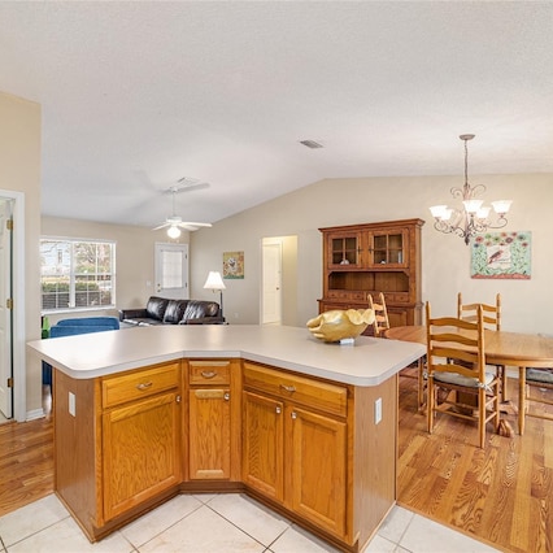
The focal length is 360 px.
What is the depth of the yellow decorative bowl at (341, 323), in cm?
203.7
